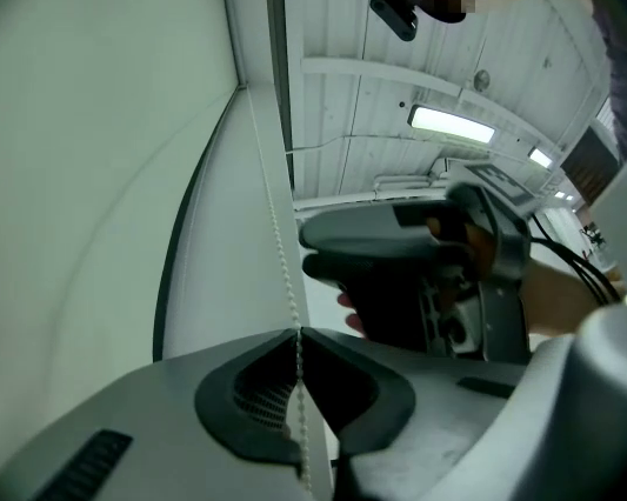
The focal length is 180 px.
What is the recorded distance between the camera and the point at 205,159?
41.2cm

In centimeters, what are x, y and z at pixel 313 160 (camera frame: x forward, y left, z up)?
(169.6, -1.0, 92.4)

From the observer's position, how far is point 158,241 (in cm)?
21.9

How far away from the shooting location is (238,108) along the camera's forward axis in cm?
59.2

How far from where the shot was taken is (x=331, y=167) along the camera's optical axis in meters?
1.813

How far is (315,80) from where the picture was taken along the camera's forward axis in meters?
1.028

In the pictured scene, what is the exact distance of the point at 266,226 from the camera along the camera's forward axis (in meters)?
0.318

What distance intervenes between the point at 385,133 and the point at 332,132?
55.6cm

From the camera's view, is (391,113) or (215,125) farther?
(391,113)

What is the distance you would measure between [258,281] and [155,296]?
16.3 centimetres

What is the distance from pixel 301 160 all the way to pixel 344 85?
725mm

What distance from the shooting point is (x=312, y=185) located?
6.547 feet

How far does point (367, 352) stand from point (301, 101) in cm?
142.8

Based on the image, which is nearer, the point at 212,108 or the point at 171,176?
the point at 171,176

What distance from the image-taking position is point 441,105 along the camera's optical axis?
4.102 feet

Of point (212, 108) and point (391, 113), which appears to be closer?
point (212, 108)

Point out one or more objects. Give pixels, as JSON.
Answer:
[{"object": "bead chain", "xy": [274, 225]}]

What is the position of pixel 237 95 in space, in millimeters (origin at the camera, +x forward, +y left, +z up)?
(683, 382, 803)
